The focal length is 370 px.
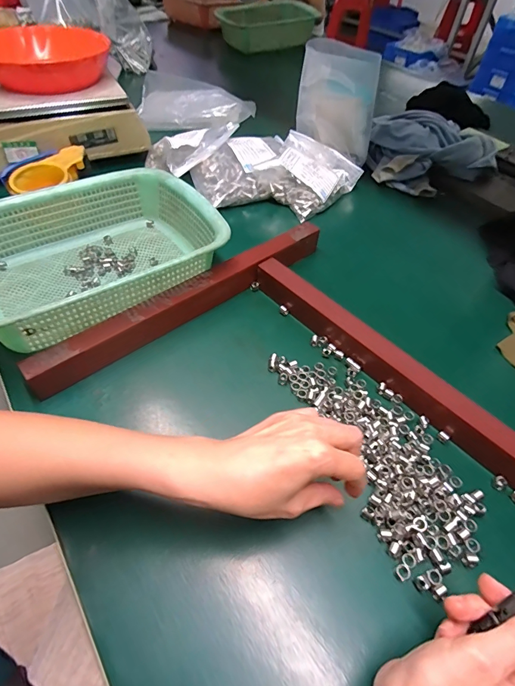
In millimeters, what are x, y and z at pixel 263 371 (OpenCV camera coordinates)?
(6, 31, 403)

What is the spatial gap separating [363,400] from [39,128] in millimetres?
644

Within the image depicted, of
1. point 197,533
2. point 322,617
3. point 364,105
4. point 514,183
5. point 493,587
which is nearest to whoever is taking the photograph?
point 493,587

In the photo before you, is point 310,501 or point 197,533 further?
point 197,533

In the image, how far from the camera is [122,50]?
979 millimetres

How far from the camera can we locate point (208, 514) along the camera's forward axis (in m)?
0.310

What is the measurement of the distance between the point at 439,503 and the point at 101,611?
0.905 feet

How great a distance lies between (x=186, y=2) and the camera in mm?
1146

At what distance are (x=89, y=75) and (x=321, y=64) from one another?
38.0cm

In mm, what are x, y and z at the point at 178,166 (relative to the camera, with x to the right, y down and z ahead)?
(-134, -299, 629)

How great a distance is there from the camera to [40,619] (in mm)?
381

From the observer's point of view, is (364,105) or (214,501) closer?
(214,501)

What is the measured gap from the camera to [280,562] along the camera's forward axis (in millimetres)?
290

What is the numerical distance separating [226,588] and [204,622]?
26 millimetres

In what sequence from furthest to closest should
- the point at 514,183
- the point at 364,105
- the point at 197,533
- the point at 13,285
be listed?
the point at 514,183
the point at 364,105
the point at 13,285
the point at 197,533

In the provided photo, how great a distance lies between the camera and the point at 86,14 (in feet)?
3.188

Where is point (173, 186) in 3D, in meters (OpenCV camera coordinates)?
(-0.114, -0.213, 0.505)

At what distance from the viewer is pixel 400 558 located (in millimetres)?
291

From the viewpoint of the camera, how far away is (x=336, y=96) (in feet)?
1.871

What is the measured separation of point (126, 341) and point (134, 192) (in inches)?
9.96

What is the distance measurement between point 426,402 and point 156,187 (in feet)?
1.487

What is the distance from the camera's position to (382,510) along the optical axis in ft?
1.014

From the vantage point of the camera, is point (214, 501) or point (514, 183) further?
point (514, 183)
